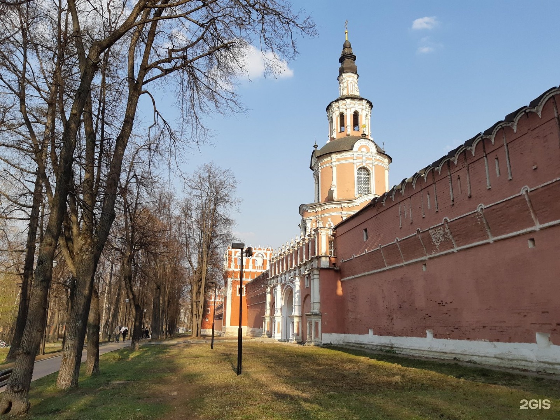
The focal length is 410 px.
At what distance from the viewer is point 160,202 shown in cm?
1780

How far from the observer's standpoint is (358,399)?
25.7 feet

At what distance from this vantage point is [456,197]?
14.2 meters

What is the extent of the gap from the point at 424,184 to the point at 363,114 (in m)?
23.3

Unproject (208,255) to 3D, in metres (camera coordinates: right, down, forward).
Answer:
(-5.53, 3.52, 31.61)

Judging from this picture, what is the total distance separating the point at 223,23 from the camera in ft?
29.9

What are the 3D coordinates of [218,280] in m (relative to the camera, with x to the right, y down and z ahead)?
(-6.01, 6.92, 40.00)

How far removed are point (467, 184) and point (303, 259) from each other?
16.6m

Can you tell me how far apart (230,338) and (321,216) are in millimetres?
15690

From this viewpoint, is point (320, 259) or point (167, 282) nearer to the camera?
point (320, 259)

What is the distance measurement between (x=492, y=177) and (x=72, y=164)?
11.7m

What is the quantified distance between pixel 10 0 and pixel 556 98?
1291 centimetres

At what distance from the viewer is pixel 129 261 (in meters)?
19.1

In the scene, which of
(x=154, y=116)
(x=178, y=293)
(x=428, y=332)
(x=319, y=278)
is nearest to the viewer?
(x=154, y=116)

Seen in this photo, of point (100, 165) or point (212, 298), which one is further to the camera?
point (212, 298)

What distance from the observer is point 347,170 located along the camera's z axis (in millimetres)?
34938

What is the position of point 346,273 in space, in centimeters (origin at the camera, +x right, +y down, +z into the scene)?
(392, 371, 2409)

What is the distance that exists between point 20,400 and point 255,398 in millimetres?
4079

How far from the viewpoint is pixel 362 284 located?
21953 mm

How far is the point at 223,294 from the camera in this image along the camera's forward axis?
55094 millimetres

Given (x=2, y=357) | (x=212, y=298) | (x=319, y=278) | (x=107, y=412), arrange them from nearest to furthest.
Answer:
1. (x=107, y=412)
2. (x=2, y=357)
3. (x=319, y=278)
4. (x=212, y=298)

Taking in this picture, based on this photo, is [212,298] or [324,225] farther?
[212,298]

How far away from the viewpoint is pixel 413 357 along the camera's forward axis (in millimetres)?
15641
